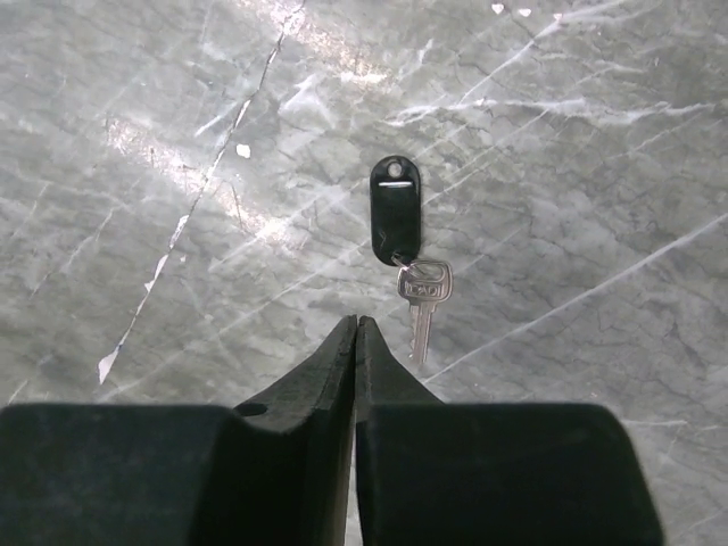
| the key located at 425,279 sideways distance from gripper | Right 30 mm. |
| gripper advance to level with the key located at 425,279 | 49 mm. |
